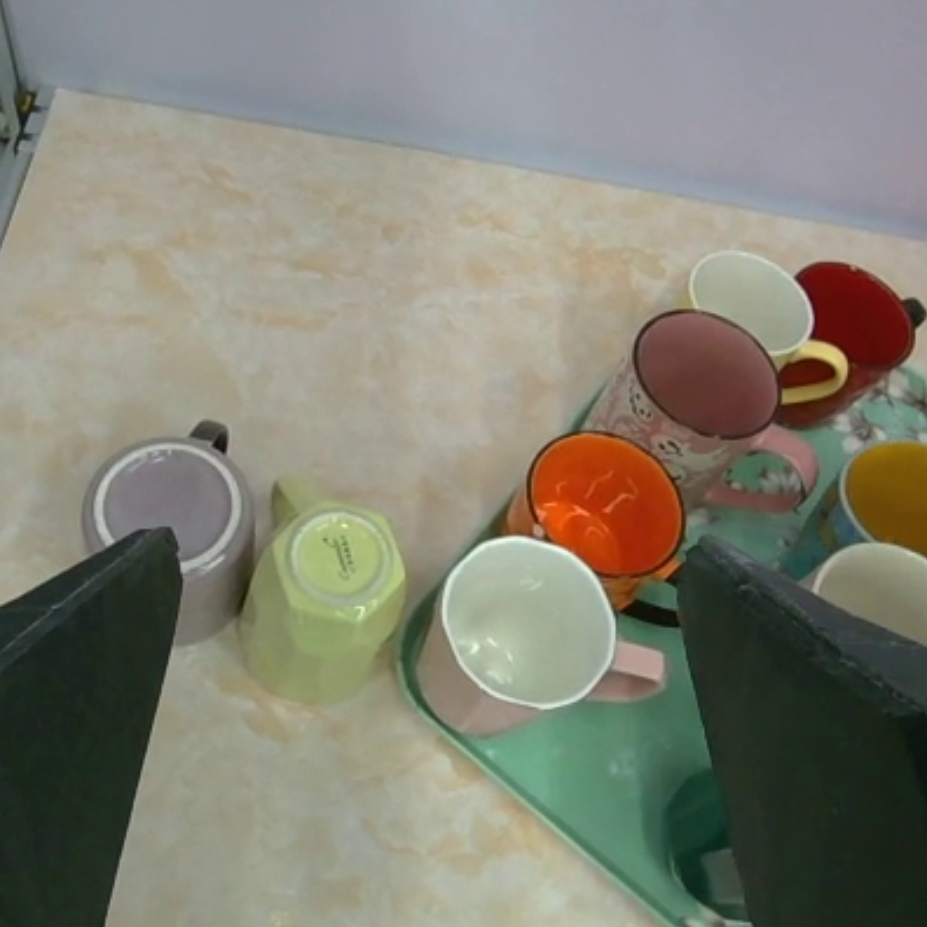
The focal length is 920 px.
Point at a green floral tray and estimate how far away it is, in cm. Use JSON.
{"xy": [600, 768], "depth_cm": 50.8}
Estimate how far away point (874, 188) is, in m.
0.76
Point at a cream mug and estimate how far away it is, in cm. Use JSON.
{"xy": [736, 286], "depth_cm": 58.3}
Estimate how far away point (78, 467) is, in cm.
54.0
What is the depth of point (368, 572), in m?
0.43
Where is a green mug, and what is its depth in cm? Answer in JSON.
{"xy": [324, 602], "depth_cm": 41.3}
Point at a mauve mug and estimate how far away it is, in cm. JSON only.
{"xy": [174, 481], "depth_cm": 45.5}
